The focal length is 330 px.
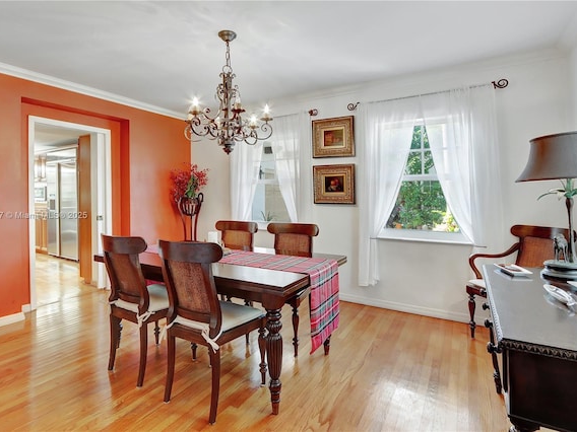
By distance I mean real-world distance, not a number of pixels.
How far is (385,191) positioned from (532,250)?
138 cm

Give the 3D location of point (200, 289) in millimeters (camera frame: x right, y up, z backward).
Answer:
(-490, -410, -1810)

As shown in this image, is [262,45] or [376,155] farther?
[376,155]

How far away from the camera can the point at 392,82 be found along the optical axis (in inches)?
140

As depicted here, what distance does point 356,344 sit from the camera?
275cm

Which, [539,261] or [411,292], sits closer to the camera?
[539,261]

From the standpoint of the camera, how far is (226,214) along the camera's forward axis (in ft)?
15.9

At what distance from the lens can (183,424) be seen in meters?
1.75

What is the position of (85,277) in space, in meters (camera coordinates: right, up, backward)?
(-2.91, -0.88, -4.63)

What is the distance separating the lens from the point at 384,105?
3542 millimetres

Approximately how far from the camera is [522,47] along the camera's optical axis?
2.83 m

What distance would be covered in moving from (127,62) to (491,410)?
12.6 ft

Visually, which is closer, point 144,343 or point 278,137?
point 144,343

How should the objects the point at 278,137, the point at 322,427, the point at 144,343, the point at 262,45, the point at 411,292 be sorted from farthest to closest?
the point at 278,137 > the point at 411,292 > the point at 262,45 > the point at 144,343 > the point at 322,427

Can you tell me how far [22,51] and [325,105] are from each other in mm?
2989

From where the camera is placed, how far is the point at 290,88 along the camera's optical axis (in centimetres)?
386

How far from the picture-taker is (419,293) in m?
3.48

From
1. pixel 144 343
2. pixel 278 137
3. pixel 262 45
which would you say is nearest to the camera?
pixel 144 343

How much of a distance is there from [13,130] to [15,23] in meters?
1.20

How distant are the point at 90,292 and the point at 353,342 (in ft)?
11.2

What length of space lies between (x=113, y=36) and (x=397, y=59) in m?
2.44

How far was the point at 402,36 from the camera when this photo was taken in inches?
103

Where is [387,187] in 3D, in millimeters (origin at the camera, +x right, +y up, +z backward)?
(1061, 310, -3533)
